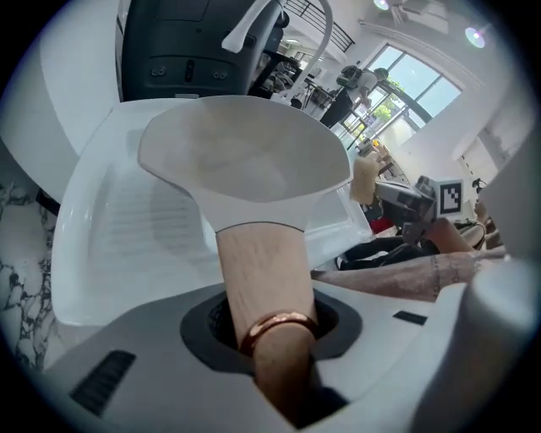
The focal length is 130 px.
**Question:** The point at x=198, y=276 vs the point at x=369, y=194: is the first one farther from the camera?
**Answer:** No

**Question:** If you stretched a string from the point at x=369, y=194 straight to the point at x=170, y=233, how long would it be?
**Answer:** Somewhere around 0.34 metres.

**Question:** Judging by depth only, is the point at x=338, y=238 nearer to the viewer than the point at x=170, y=233?
**Answer:** No

**Question:** Depth of the point at x=161, y=272 from the viewer?
**Answer:** 0.12 metres.

**Question:** How much distance separates the camera from the point at x=347, y=199?
**Answer:** 0.40 metres.

**Question:** What's the distance to the point at x=357, y=205 from the camera position?
**Answer:** Depth: 0.41 metres.

**Question:** Distance between the point at x=198, y=276 and the point at x=161, y=272 please
**Answer:** ~0.05 metres

